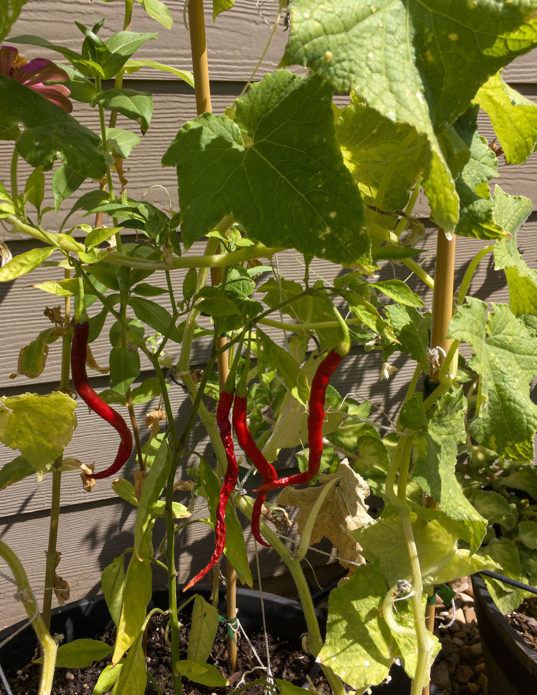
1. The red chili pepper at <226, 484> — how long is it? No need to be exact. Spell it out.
thirteen centimetres
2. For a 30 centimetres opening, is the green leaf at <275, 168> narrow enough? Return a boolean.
true
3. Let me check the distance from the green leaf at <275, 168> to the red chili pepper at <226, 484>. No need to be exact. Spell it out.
twenty-one centimetres
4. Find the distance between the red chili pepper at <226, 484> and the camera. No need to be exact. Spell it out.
forty-seven centimetres
